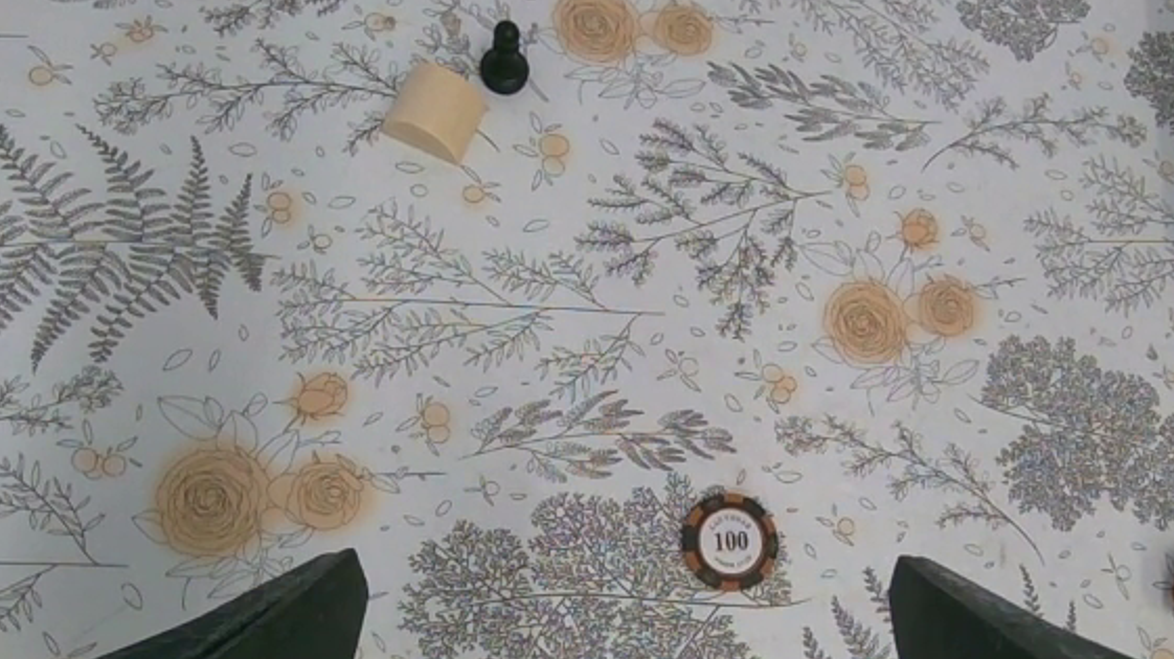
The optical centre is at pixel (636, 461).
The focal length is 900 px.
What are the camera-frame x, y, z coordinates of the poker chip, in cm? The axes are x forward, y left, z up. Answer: (36.5, -3.7, -2.8)
